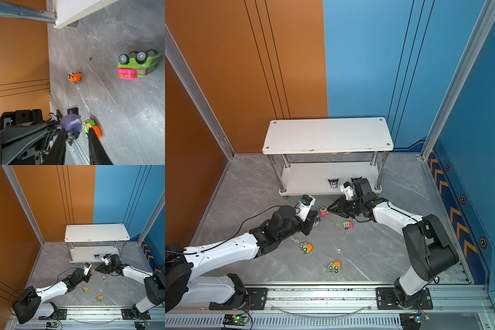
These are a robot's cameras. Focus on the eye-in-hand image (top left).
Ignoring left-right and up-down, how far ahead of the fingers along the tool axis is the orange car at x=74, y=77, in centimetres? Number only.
18.9
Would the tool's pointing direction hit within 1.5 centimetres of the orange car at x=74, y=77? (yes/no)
no
